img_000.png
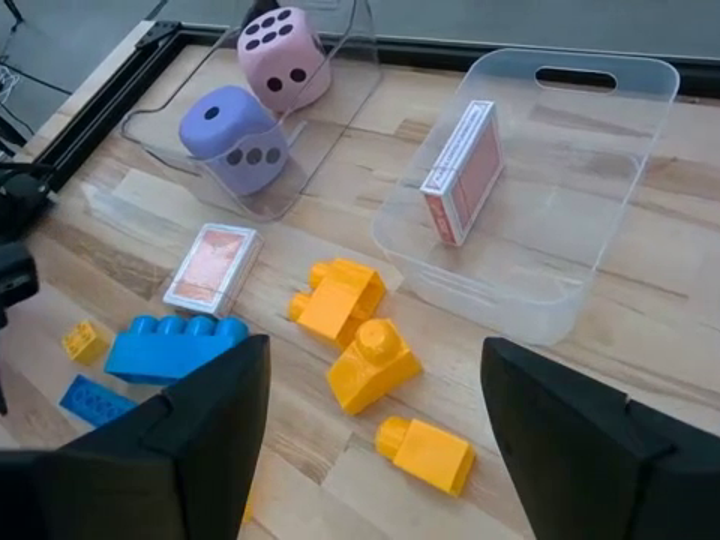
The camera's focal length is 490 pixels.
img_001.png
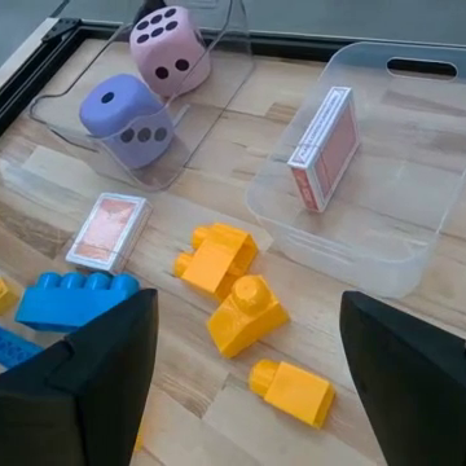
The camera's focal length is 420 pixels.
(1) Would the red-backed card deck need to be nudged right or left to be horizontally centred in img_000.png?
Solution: Right.
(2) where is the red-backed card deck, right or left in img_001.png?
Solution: Left.
